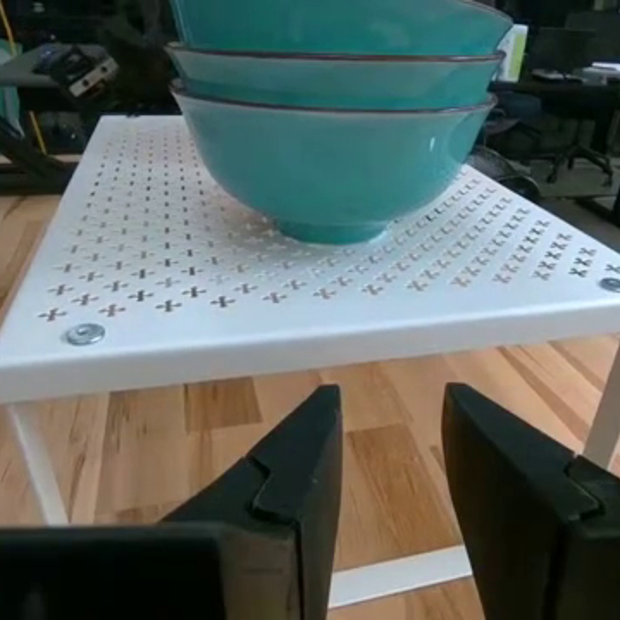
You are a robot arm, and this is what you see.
the top bowl at (x=317, y=26) L/R of the jaws: left
forward end effector travel left to the top bowl at (x=317, y=26): 7.5 centimeters
